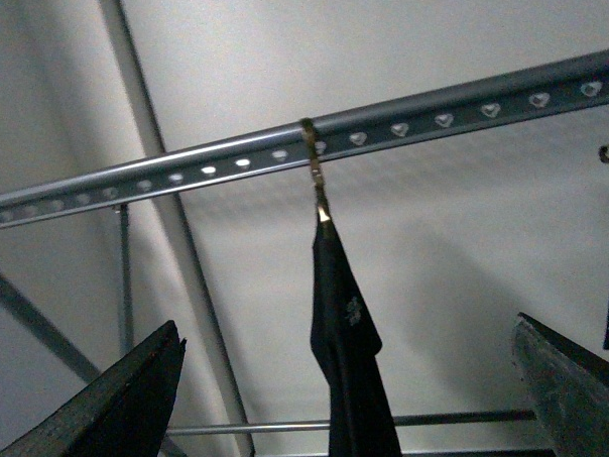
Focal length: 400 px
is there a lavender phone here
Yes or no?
No.
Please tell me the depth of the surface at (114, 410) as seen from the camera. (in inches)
3 inches.
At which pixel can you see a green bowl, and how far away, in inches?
I don't see any green bowl in this image.
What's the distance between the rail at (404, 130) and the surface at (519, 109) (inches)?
Estimated: 6 inches.
